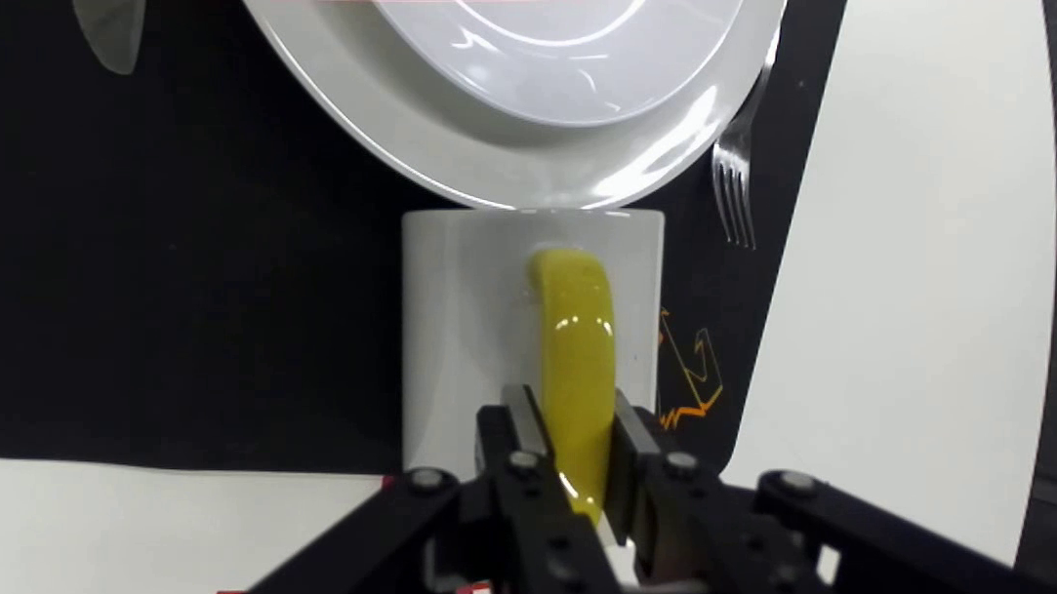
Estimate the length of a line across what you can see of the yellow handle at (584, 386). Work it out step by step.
Real size: about 1.6 cm
Edge pixels: (541, 389), (614, 384)
Size in pixels = sqrt((614 - 541)^2 + (389 - 384)^2) = 73 px
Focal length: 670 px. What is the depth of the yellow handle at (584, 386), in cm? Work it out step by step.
Distance = focal length * real size / size in pixels = 670 * 1.6 / 73 = 14.7 cm
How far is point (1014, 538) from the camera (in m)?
0.538
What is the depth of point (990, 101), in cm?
40.4
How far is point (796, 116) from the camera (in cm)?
32.6
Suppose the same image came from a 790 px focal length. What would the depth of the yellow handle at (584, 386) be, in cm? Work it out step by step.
Distance = focal length * real size / size in pixels = 790 * 1.6 / 73 = 17.3 cm
